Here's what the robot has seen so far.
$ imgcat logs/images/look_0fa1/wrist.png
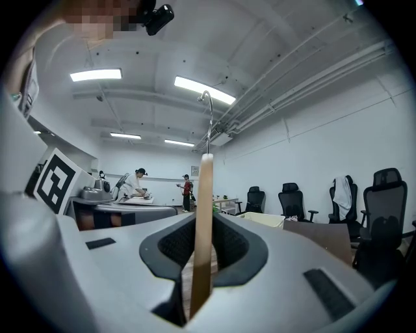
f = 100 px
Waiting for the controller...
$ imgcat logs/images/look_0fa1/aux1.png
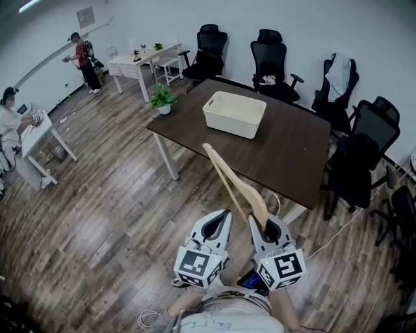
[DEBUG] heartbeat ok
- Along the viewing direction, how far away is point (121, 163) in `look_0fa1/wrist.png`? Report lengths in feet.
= 12.2
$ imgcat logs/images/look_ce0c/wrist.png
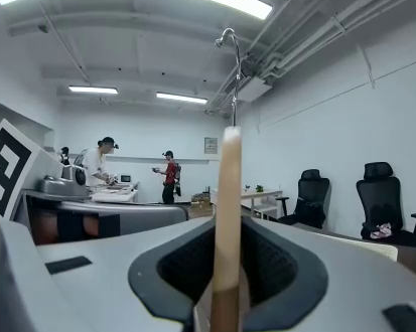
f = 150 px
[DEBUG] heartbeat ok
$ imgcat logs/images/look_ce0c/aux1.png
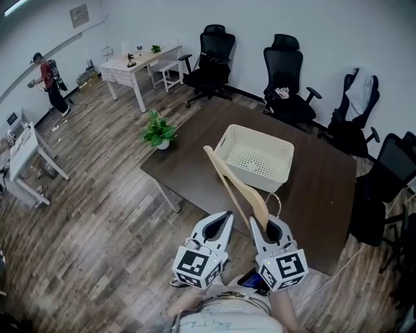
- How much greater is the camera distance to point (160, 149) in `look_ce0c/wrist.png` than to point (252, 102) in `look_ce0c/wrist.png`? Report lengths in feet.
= 2.8
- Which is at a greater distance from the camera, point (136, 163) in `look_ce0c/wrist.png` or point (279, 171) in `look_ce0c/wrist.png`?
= point (136, 163) in `look_ce0c/wrist.png`
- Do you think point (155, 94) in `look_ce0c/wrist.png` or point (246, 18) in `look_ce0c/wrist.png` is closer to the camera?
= point (246, 18) in `look_ce0c/wrist.png`
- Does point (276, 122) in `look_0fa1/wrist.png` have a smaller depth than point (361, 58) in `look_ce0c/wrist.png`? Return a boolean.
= false
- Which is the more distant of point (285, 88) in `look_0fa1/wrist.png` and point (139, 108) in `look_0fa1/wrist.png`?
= point (139, 108) in `look_0fa1/wrist.png`
